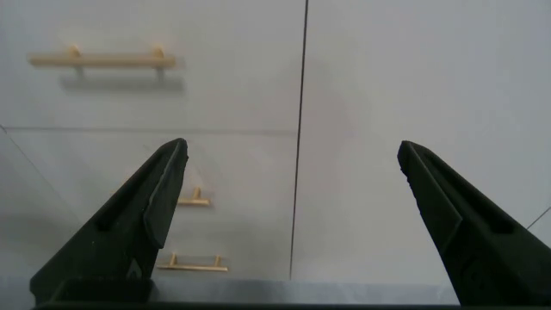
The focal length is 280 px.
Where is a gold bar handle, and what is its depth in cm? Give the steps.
Location: (70, 59)
Opposite edges: (28, 56), (174, 58)
Apparent size = sqrt((174 - 28)**2 + (58 - 56)**2) = 146 px
Real size ~ 14.6 cm
Distance from the camera = focal length * real size / apparent size = 280 * 14.6 / 146 = 28.0 cm
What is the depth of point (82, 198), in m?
0.464
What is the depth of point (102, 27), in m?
0.270
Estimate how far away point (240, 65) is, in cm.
29.4
